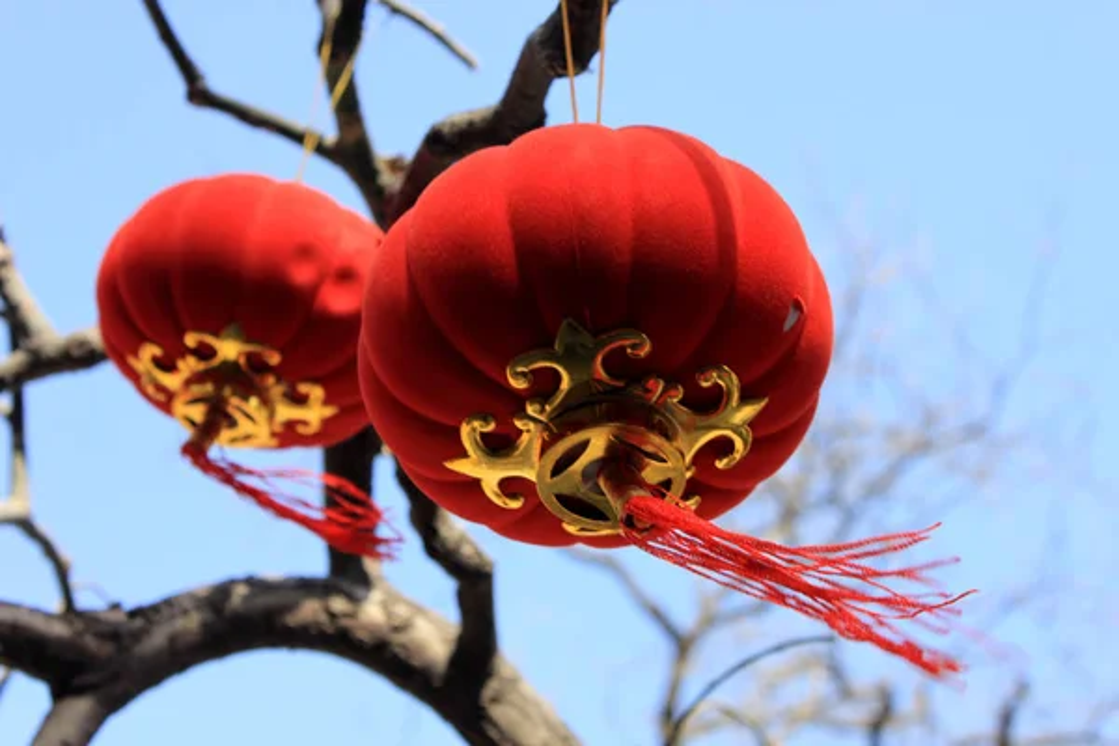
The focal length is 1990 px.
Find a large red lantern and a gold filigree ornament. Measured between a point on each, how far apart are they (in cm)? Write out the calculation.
Large red lantern: pixel (618, 360), depth ≈ 63.4 cm
Gold filigree ornament: pixel (601, 431), depth ≈ 64.0 cm
Gap in the image plane ≈ 2.3 cm
Depth gap = 64.0 − 63.4 = 0.6 cm
Distance = √(gap in the image plane² + depth gap²) = √(2.3² + 0.6²) = 2.4 cm
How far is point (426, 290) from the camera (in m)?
0.636
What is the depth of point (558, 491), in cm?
66.6
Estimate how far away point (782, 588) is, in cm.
64.8
